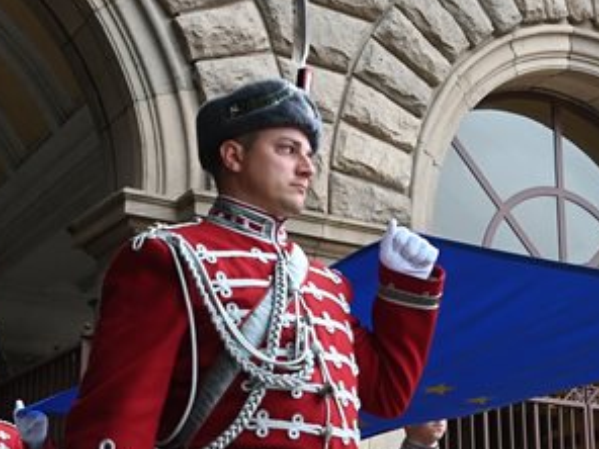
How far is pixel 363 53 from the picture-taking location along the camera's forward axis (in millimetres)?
7309

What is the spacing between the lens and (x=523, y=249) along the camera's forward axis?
847 centimetres

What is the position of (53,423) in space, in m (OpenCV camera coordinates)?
(-1.34, 1.09, 7.33)

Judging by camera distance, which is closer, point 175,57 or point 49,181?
point 175,57

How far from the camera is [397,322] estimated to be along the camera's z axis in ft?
10.1

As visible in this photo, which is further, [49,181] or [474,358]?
[49,181]

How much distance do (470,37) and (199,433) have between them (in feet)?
17.7

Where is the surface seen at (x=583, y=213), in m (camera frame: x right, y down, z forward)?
(1.91, -0.08, 8.85)

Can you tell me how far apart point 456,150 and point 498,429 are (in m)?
1.86

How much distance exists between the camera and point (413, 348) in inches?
122

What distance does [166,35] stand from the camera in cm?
681

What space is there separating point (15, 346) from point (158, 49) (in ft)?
15.9

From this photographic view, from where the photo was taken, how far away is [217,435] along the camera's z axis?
106 inches

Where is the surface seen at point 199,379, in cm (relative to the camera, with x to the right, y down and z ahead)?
(-21, 32, 276)

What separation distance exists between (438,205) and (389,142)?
45.9 inches

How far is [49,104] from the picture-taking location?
9042 millimetres

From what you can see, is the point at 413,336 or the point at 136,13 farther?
the point at 136,13

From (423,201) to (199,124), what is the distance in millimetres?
4350

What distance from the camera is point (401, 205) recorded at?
23.5 ft

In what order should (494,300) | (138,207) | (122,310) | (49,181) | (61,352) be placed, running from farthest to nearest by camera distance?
(49,181) → (61,352) → (138,207) → (494,300) → (122,310)

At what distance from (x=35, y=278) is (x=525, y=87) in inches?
175

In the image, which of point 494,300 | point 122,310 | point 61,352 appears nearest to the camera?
point 122,310

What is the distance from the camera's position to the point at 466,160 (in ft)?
27.6
